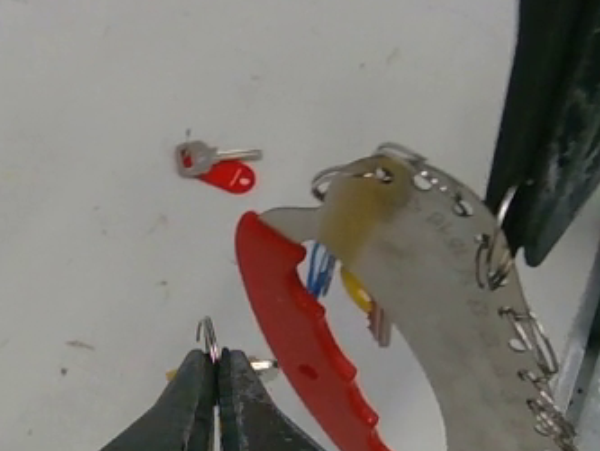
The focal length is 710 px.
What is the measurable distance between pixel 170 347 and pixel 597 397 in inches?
9.20

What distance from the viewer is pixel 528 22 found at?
136 millimetres

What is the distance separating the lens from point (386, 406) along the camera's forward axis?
0.37m

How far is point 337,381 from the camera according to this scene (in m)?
0.20

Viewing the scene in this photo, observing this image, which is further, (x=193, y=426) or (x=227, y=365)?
(x=227, y=365)

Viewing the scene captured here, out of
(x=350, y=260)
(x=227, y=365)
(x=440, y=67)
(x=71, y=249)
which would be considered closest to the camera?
(x=227, y=365)

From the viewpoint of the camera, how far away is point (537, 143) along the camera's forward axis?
5.53 inches

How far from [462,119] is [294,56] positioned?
0.390 feet

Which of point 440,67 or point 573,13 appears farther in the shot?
point 440,67

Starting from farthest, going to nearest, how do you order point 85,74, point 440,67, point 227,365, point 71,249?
1. point 440,67
2. point 85,74
3. point 71,249
4. point 227,365

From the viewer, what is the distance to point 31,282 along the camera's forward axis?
1.226 ft

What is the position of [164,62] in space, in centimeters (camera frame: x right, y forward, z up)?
(-9.1, 47.3, 10.8)

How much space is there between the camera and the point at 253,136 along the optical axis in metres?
0.45

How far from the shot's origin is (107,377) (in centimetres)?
35.3

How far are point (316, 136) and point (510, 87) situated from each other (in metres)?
0.32

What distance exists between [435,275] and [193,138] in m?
0.30

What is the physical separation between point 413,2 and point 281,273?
1.302 ft

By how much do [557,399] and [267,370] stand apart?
159 millimetres

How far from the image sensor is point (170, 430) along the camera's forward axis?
9.5 cm

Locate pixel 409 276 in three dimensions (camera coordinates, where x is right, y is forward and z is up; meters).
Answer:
(0.025, 0.168, -0.012)

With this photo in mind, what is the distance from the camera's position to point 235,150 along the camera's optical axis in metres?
0.44

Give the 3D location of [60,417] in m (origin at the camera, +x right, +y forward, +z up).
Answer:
(-0.120, 0.338, -0.096)

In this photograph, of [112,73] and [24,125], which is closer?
[24,125]
